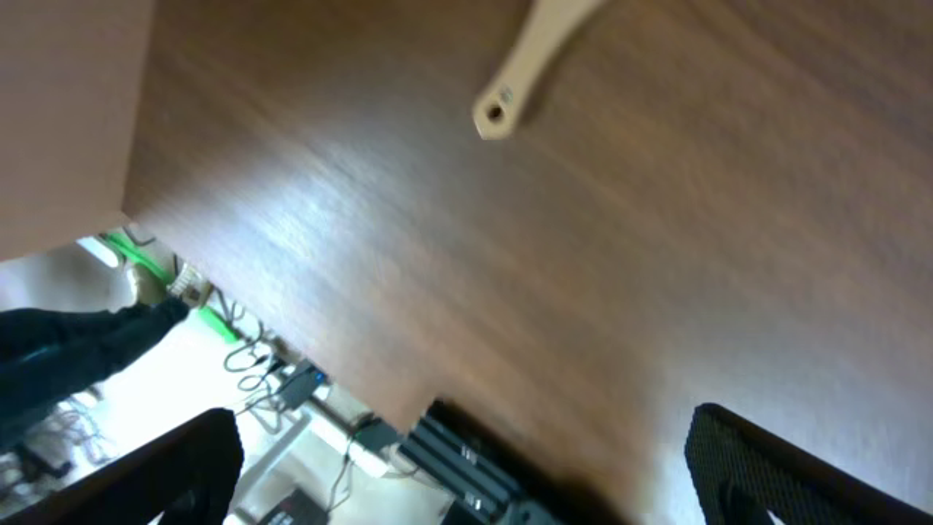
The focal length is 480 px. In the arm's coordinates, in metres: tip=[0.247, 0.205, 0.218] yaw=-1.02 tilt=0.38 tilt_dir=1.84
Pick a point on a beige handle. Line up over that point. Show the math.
Beige handle: pixel (556, 29)
Going straight down, the gripper lands at: (597, 201)
Offset right in the picture ≈ -0.029 m
Offset up in the picture ≈ 0.096 m
Picture right, in the arm's axes = (cos(yaw), sin(yaw)) = (cos(-1.02), sin(-1.02)) = (0.523, -0.852)
Picture up, in the arm's axes = (-sin(yaw), cos(yaw)) = (0.852, 0.523)
Move = offset right × picture right + offset up × picture up = -0.029 × (0.523, -0.852) + 0.096 × (0.852, 0.523) = (0.067, 0.075) m
Target = tip + move = (0.247, 0.205) + (0.067, 0.075) = (0.314, 0.280) m
Length of the move = √(0.067² + 0.075²) = 0.101 m
Lined up before moving (within 0.02 m)? 0.101 ≥ 0.02, so no
